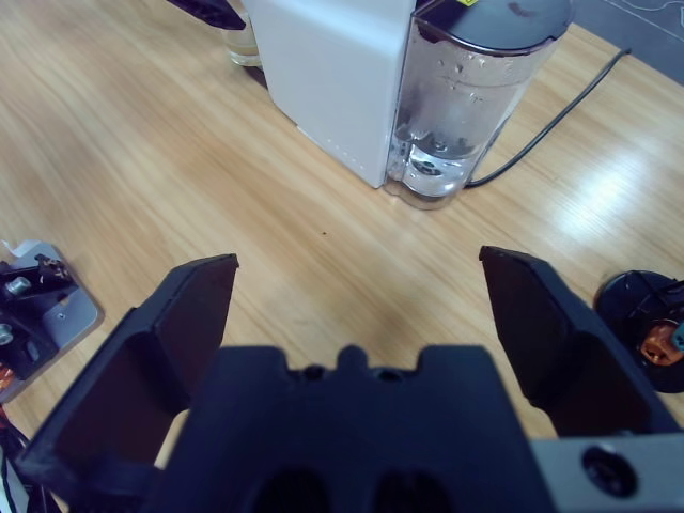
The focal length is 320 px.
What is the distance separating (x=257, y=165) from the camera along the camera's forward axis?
0.35 m

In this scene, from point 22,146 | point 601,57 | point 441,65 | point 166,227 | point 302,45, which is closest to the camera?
point 441,65

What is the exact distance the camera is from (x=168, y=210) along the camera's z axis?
32.3 cm

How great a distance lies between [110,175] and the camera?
0.34 metres

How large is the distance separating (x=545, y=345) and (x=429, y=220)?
0.26m

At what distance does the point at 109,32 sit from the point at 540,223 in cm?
61.1

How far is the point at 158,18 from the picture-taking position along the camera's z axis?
438 mm

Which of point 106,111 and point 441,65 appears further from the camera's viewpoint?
point 106,111

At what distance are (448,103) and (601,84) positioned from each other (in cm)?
34.4

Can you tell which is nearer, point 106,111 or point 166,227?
point 166,227

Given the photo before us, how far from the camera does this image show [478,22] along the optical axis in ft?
0.59

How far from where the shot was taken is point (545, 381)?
80 millimetres

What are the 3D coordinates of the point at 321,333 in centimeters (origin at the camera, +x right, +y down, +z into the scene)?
(-2.6, 5.5, 28.0)

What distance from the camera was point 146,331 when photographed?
0.07 metres

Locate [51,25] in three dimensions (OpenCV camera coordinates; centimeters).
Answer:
(-44.2, -36.6, 43.8)

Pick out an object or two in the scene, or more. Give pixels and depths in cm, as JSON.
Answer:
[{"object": "machine", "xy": [332, 64], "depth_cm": 24.8}]

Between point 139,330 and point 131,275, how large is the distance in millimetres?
275

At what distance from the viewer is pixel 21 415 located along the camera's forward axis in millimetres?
250
